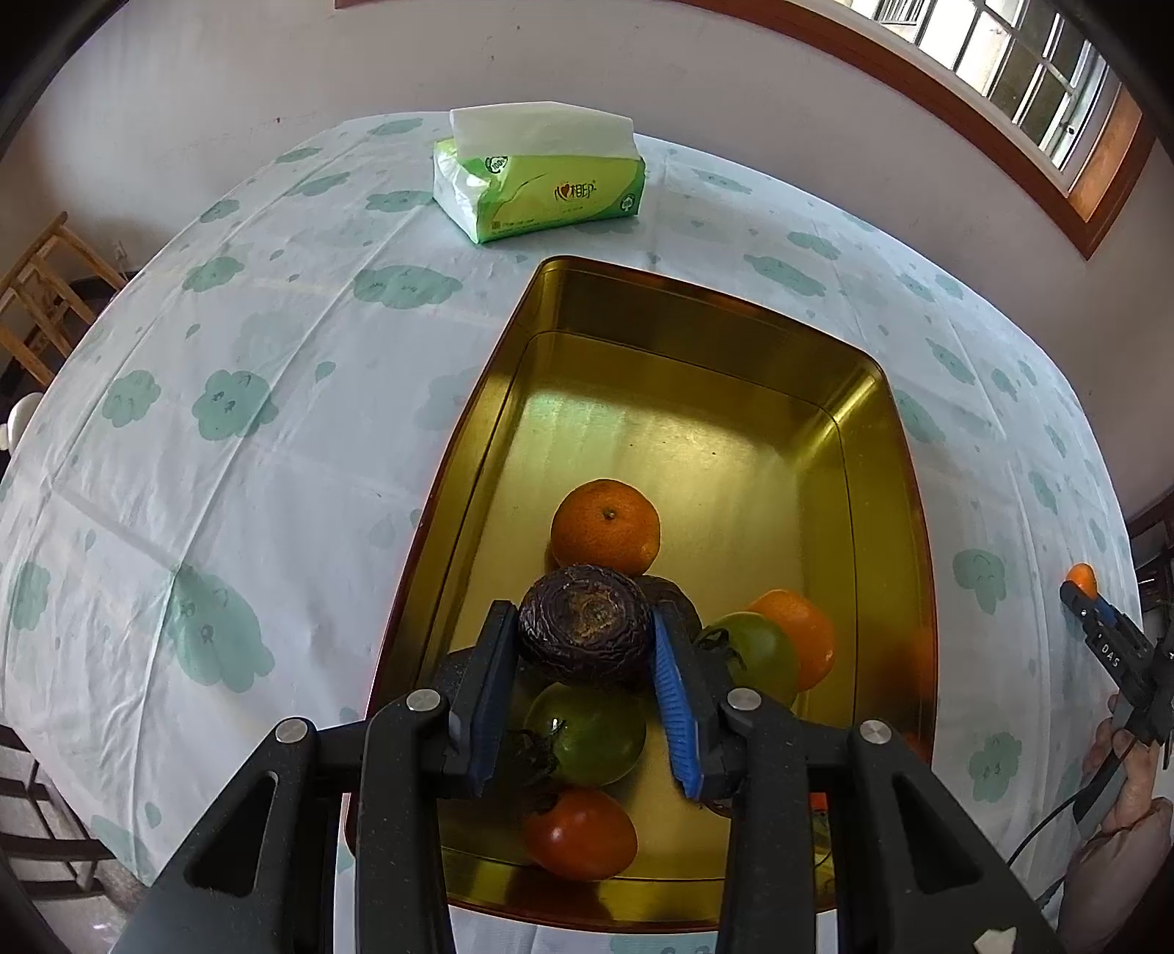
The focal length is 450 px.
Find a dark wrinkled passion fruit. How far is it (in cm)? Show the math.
Location: (585, 617)
Opposite edges: (519, 624), (650, 624)
Apparent size = 650 - 519 = 131 px
Real size ~ 3.2 cm
Depth = focal length * real size / apparent size = 450 * 3.2 / 131 = 11.0 cm
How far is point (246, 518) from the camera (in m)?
0.156
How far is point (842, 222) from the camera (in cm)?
40.1
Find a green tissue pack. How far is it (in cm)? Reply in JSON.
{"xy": [519, 166], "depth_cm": 22.5}
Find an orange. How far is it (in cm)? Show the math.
Location: (605, 525)
Opposite edges: (553, 517), (660, 533)
Apparent size = sqrt((660 - 553)**2 + (533 - 517)**2) = 108 px
Real size ~ 3.7 cm
Depth = focal length * real size / apparent size = 450 * 3.7 / 108 = 15.4 cm
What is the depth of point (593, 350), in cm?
22.1
